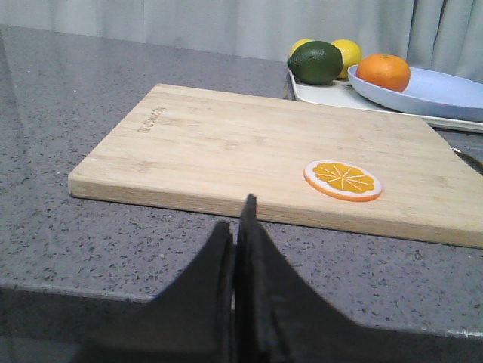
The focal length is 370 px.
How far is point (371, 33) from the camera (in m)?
0.739
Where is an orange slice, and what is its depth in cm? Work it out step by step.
Location: (343, 181)
Opposite edges: (305, 169), (381, 192)
Apparent span = sqrt((381 - 305)**2 + (192 - 169)**2) = 79 px
True span ~ 5.8 cm
Depth = focal length * true span / apparent span = 370 * 5.8 / 79 = 27.2 cm
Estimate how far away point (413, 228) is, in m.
0.252
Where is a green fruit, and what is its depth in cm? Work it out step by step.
Location: (315, 63)
Opposite edges: (297, 47), (336, 77)
Apparent span = sqrt((336 - 297)**2 + (77 - 47)**2) = 49 px
True span ~ 7.8 cm
Depth = focal length * true span / apparent span = 370 * 7.8 / 49 = 58.9 cm
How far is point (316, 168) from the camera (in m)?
0.293
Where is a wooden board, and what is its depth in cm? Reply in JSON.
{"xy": [193, 149], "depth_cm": 30.8}
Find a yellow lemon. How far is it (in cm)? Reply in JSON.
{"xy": [351, 51], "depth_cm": 63.3}
